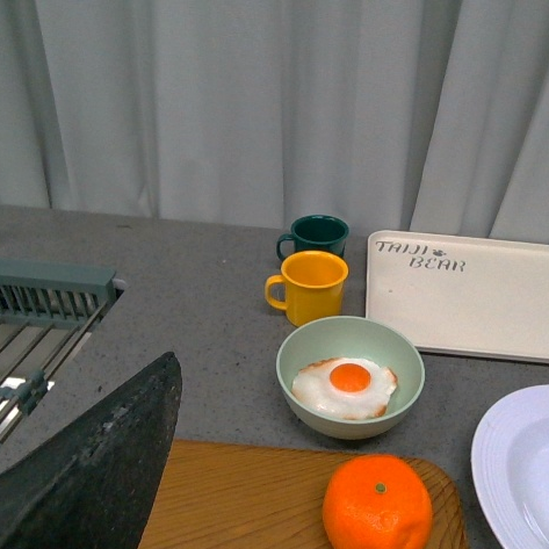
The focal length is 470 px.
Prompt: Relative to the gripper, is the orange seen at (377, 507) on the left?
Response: no

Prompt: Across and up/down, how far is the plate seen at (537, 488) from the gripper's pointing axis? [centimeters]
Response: You'd move 16.5cm right and 27.0cm down.

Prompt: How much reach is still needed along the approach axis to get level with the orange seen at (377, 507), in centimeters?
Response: 10.7cm along the approach axis.

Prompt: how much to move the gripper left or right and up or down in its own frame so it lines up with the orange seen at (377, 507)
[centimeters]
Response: Shift 2.2cm right and 20.6cm down.

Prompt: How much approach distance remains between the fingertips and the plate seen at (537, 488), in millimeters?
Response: Around 168mm forward.

